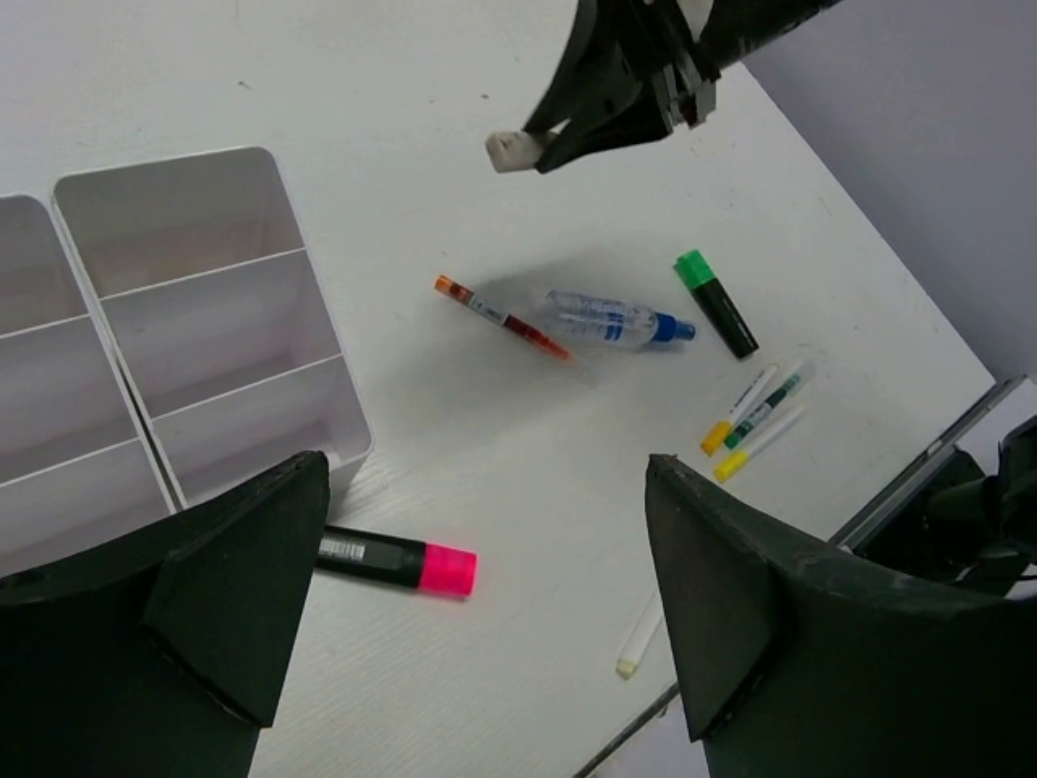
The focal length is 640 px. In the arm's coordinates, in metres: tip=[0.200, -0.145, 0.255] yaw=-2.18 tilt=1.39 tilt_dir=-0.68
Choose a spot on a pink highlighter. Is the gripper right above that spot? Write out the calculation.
Pink highlighter: at (418, 566)
Spot straight below the gripper: (330, 617)
Error right in the image ≈ 0.043 m
Error up in the image ≈ 0.029 m
Image right, in the arm's axes = (cos(yaw), sin(yaw)) = (cos(-2.18), sin(-2.18)) = (-0.572, -0.820)
Image up, in the arm's axes = (-sin(yaw), cos(yaw)) = (0.820, -0.572)
Move = error right · image right + error up · image up = 0.043 · (-0.572, -0.820) + 0.029 · (0.820, -0.572) = (-0.001, -0.052) m
Target = tip + move = (0.200, -0.145) + (-0.001, -0.052) = (0.199, -0.197) m
Length of the move = √((-0.001)² + (-0.052)²) = 0.052 m
Lined up (within 0.02 m)? 0.052 ≥ 0.02, so no
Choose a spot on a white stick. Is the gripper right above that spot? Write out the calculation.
White stick: at (632, 655)
Spot straight below the gripper: (330, 617)
Error right in the image ≈ 0.189 m
Error up in the image ≈ -0.012 m
Image right, in the arm's axes = (cos(yaw), sin(yaw)) = (cos(-2.18), sin(-2.18)) = (-0.572, -0.820)
Image up, in the arm's axes = (-sin(yaw), cos(yaw)) = (0.820, -0.572)
Move = error right · image right + error up · image up = 0.189 · (-0.572, -0.820) + (-0.012) · (0.820, -0.572) = (-0.118, -0.148) m
Target = tip + move = (0.200, -0.145) + (-0.118, -0.148) = (0.082, -0.293) m
Length of the move = √((-0.118)² + (-0.148)²) = 0.189 m
Lined up (within 0.02 m)? 0.189 ≥ 0.02, so no
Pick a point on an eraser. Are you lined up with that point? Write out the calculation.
Eraser: at (512, 153)
Spot straight below the gripper: (330, 617)
Error right in the image ≈ 0.049 m
Error up in the image ≈ 0.235 m
Image right, in the arm's axes = (cos(yaw), sin(yaw)) = (cos(-2.18), sin(-2.18)) = (-0.572, -0.820)
Image up, in the arm's axes = (-sin(yaw), cos(yaw)) = (0.820, -0.572)
Move = error right · image right + error up · image up = 0.049 · (-0.572, -0.820) + 0.235 · (0.820, -0.572) = (0.165, -0.175) m
Target = tip + move = (0.200, -0.145) + (0.165, -0.175) = (0.365, -0.320) m
Length of the move = √(0.165² + (-0.175)²) = 0.241 m
Lined up (within 0.02 m)? 0.241 ≥ 0.02, so no
